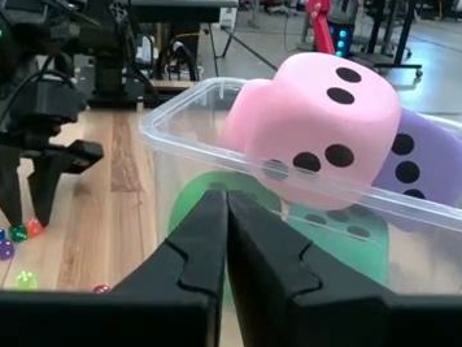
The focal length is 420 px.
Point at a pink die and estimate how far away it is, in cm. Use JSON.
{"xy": [316, 120], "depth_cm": 24.9}
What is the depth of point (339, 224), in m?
0.28
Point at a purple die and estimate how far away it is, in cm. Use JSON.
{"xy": [431, 160], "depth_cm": 31.3}
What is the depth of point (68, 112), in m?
0.42
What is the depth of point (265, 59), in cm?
398.7
